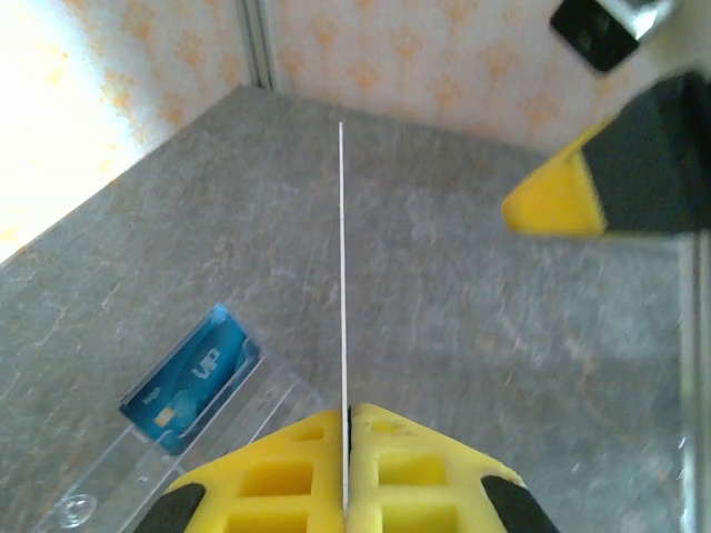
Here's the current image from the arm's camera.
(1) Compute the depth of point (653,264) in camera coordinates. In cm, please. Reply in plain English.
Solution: The scene depth at point (653,264) is 48.2 cm.
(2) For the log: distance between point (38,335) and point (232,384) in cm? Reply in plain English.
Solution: From point (38,335) to point (232,384) it is 25.9 cm.
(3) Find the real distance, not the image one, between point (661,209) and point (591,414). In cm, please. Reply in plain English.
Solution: The Euclidean distance from point (661,209) to point (591,414) measures 26.9 cm.
